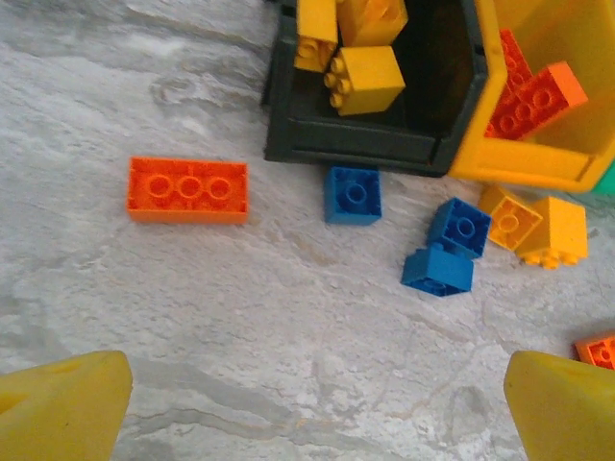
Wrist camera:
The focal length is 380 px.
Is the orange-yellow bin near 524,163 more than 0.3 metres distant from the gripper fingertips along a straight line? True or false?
False.
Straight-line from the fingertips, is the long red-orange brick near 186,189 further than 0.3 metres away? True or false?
False.
